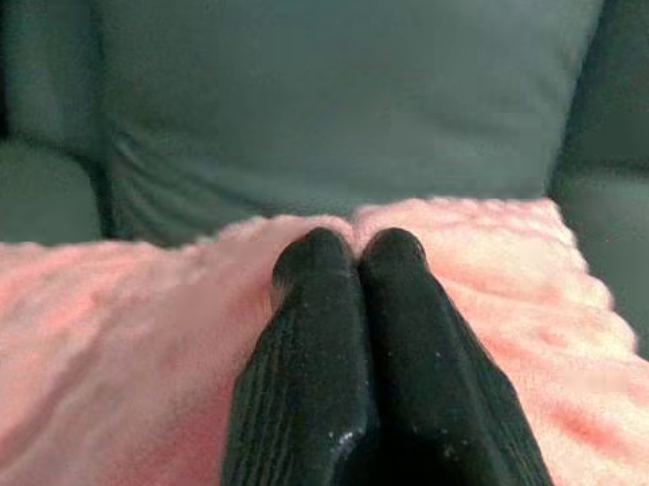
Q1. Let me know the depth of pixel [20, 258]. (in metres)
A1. It's roughly 0.233 m from the lens.

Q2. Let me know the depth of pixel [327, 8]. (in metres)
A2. It's roughly 0.470 m from the lens.

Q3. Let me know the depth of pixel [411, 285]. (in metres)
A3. It's roughly 0.077 m from the lens.

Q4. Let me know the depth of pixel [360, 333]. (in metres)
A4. It's roughly 0.067 m from the lens.

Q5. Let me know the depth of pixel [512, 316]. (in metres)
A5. It's roughly 0.127 m from the lens.

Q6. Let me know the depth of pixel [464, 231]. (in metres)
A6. It's roughly 0.142 m from the lens.

